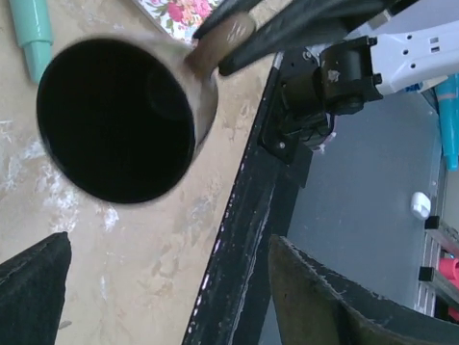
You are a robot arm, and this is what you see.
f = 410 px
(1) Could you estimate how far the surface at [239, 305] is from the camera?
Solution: 20.4 in
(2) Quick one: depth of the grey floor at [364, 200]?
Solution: 29.5 in
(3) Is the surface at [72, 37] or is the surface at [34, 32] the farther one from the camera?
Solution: the surface at [72, 37]
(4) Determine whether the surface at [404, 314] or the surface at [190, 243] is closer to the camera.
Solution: the surface at [404, 314]
